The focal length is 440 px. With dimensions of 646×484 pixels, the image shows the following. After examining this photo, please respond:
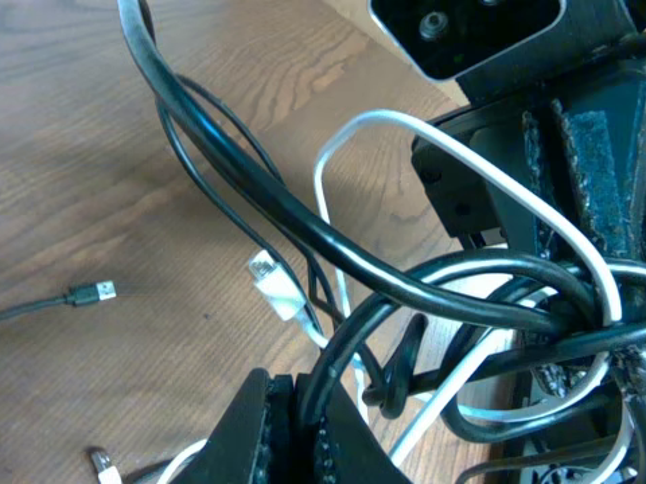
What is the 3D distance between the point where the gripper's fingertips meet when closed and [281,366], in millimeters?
272

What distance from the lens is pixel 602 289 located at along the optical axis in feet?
0.299

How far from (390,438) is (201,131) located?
0.355m

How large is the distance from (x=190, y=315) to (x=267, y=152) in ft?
0.754

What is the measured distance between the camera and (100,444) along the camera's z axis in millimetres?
267

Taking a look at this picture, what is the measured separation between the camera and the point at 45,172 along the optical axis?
355 mm

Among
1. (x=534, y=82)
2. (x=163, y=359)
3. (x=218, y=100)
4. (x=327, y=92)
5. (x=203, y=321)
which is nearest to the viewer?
(x=534, y=82)

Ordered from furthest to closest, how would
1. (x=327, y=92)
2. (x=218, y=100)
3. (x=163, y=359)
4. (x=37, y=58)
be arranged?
(x=327, y=92) → (x=218, y=100) → (x=37, y=58) → (x=163, y=359)

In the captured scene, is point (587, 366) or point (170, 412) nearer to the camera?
point (587, 366)

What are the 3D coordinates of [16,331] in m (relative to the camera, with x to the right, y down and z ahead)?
(-0.206, 0.060, 0.279)

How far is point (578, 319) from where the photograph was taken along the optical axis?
0.311ft

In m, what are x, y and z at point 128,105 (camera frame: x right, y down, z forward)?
(-0.204, -0.143, 0.444)

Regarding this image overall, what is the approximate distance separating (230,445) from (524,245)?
0.082 meters

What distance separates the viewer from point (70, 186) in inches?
14.14

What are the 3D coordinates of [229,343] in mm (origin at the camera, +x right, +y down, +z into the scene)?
(-76, 82, 347)

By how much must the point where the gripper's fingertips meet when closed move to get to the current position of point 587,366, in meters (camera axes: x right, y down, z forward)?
(0.065, -0.006, 0.004)

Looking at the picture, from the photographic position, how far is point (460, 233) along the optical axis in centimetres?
17.9

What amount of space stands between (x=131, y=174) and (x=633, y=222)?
38.9 cm

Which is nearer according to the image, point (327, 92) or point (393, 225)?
point (393, 225)

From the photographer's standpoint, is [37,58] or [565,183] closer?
[565,183]

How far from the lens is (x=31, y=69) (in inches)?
16.18

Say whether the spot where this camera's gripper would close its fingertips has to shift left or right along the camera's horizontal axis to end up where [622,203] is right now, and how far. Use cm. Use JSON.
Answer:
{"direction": "right", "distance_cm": 7.4}

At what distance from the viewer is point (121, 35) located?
0.501 meters

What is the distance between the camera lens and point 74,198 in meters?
0.355

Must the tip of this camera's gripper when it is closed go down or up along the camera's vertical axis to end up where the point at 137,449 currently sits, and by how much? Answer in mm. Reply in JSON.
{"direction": "down", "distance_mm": 101}

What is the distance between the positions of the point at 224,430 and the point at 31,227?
335 mm

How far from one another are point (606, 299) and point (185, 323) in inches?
11.91
